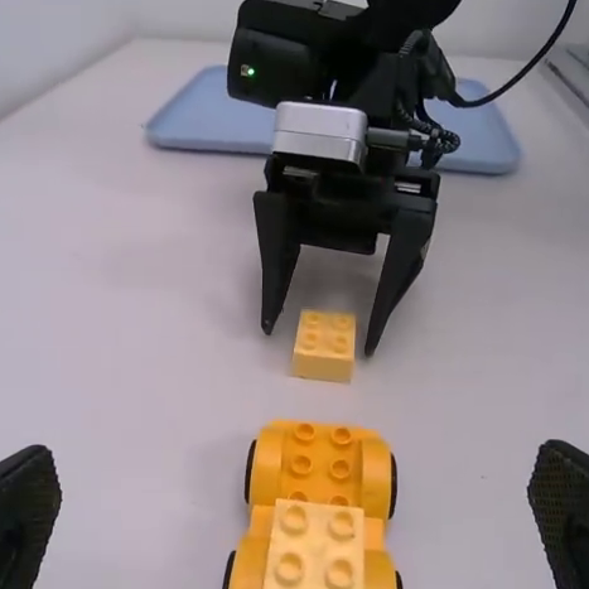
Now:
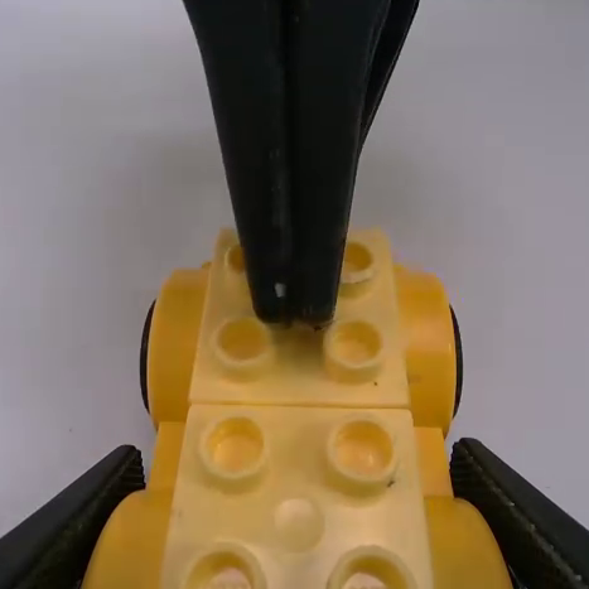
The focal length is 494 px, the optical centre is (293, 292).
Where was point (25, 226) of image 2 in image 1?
[165, 380]
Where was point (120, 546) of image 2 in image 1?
[246, 552]
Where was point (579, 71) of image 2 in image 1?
[514, 290]
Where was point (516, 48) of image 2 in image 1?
[476, 269]
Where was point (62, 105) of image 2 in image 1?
[180, 293]
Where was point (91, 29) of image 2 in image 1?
[196, 232]
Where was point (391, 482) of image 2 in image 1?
[352, 536]
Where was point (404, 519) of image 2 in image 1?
[355, 549]
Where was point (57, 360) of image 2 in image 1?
[188, 465]
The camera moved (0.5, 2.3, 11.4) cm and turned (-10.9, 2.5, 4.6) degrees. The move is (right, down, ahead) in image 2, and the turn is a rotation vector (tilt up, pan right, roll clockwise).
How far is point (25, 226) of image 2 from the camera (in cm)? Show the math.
Match in image 1: (165, 380)
Lens distortion: small
Corrected for the turn = (165, 380) rotated by (10.9, -2.5, -4.6) degrees = (148, 296)
Disparity in x = 148 - 25 = 123 px
Pixels from centre = 148 - 293 = -145 px
Depth = (focal length · move right - pixels from centre · move ahead) / disparity = (494 · 0.5 - (-145) · 11.4) / 123 = (247 - (-1653)) / 123 = 1900 / 123 = 15.4 cm
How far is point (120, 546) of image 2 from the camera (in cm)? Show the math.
Match in image 1: (246, 552)
Lens distortion: small
Corrected for the turn = (246, 552) rotated by (10.9, -2.5, -4.6) degrees = (244, 446)
Disparity in x = 244 - 120 = 124 px
Pixels from centre = 244 - 293 = -49 px
Depth = (focal length · move right - pixels from centre · move ahead) / disparity = (494 · 0.5 - (-49) · 11.4) / 124 = (247 - (-558.6)) / 124 = 805.6 / 124 = 6.5 cm
